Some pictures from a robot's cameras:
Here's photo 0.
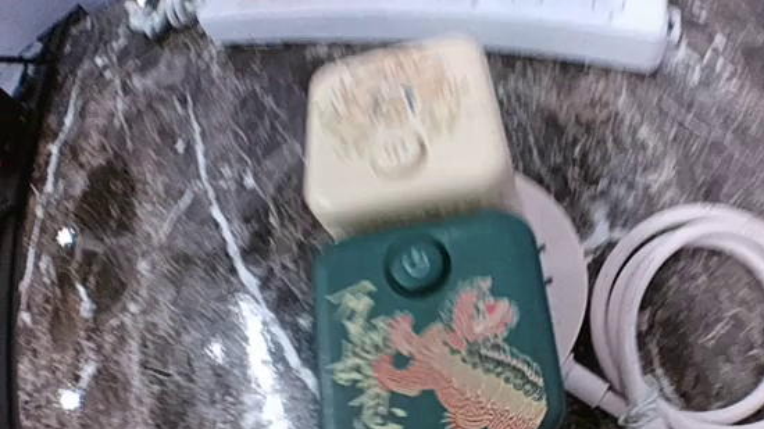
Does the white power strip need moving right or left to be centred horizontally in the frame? Left
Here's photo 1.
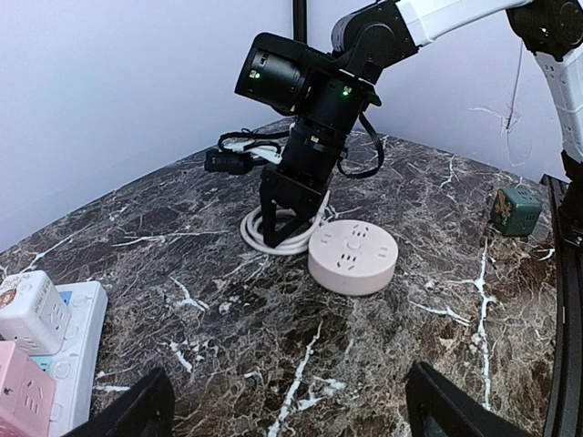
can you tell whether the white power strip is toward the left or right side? Left
